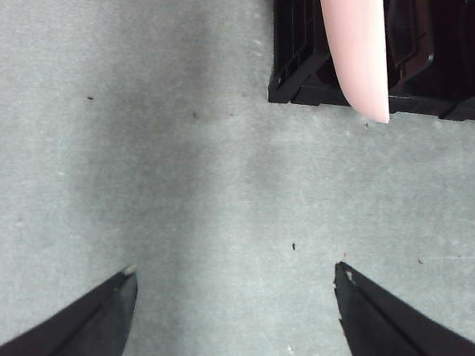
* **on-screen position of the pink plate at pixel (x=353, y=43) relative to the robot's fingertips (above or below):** above
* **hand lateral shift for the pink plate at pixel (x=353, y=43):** 5.8 centimetres right
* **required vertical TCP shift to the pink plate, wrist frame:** 7.1 centimetres up
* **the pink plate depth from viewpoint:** 19.0 centimetres
